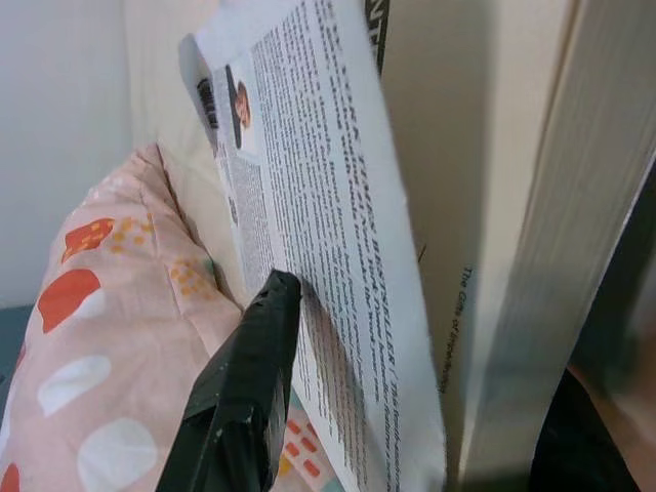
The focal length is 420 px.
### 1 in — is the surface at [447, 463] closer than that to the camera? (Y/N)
N

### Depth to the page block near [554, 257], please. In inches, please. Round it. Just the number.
2

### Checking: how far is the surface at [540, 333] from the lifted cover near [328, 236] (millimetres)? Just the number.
46

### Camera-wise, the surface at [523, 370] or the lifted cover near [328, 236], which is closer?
surface at [523, 370]

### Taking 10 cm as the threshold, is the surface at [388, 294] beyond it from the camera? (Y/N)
N

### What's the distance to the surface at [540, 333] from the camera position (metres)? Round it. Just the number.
0.06

